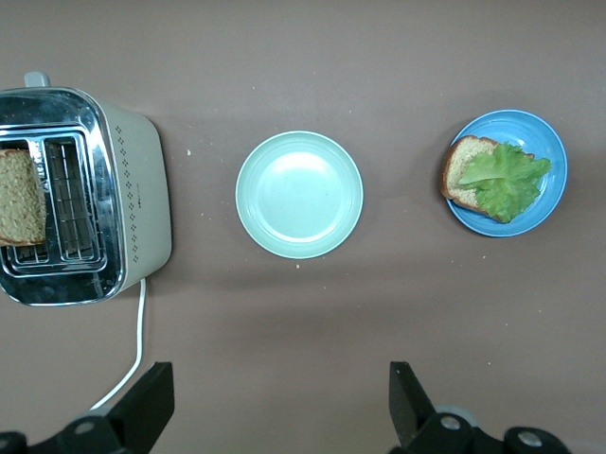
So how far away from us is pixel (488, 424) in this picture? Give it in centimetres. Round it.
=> Roughly 66 centimeters.
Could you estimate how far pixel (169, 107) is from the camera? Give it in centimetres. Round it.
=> Depth: 57 centimeters.
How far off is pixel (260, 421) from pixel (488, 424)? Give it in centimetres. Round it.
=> About 41 centimeters apart.
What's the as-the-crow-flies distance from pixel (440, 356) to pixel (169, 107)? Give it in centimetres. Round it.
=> Close to 61 centimeters.
